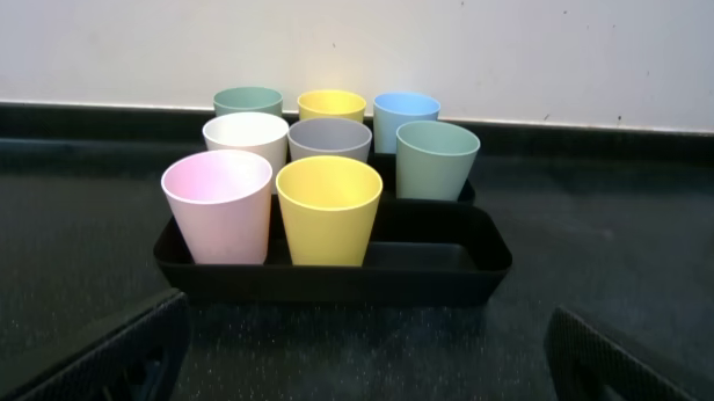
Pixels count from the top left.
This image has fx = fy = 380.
Point 645,369 sits 0.062 meters from the camera.
The camera is separated from point 481,106 by 0.479 meters.
Point 9,106 appears at a camera distance of 0.463 meters.
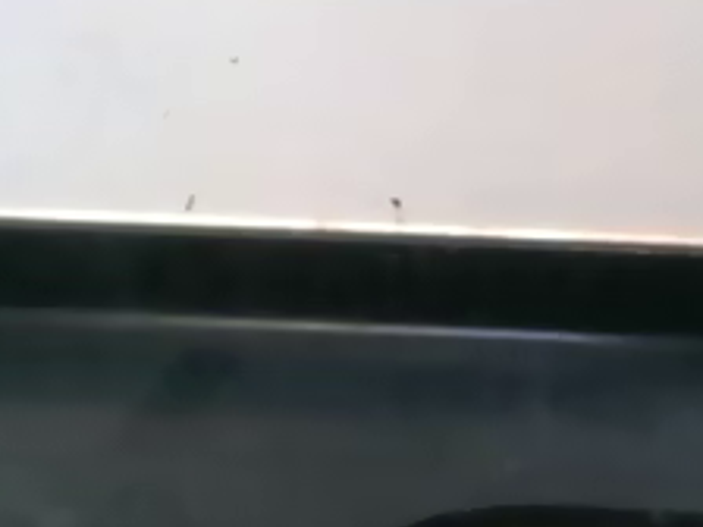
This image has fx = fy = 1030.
Point 682,287 sits 0.462 meters from the camera.
The camera is separated from point 26,70 by 0.508 meters.
Point 519,170 appears at a camera distance of 0.475 meters.
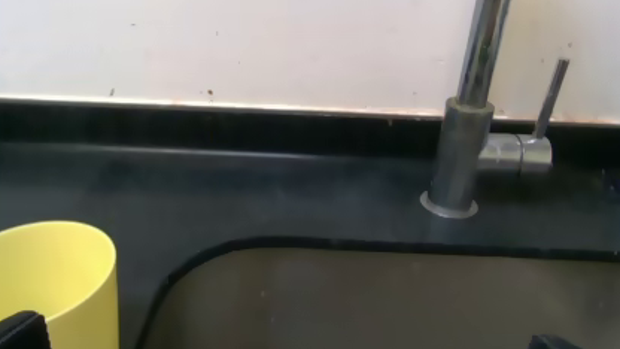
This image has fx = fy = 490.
Point 523,239 sits 0.392 meters from the camera.
The camera is separated from point 8,221 by 0.377 meters.
Point 325,197 appears at a camera distance of 0.427 meters.
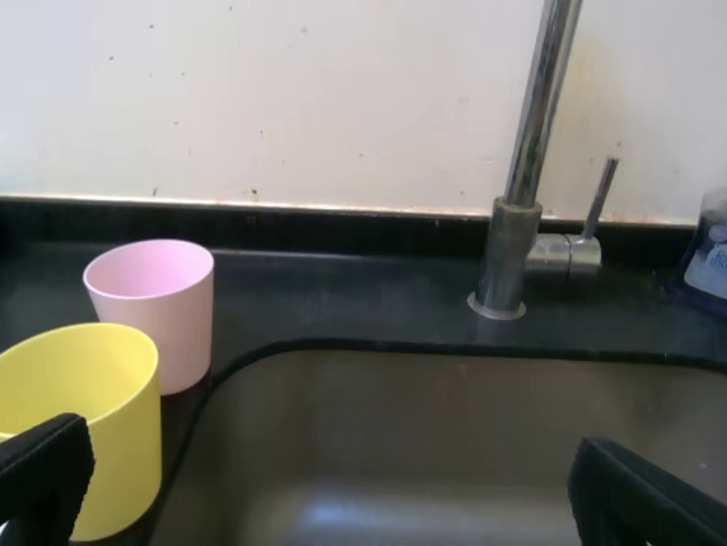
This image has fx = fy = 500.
Point 441,389 sits 0.375 meters from the camera.
The camera is separated from point 586,434 by 0.351 meters.
Point 565,514 appears at a camera distance of 0.293 meters.
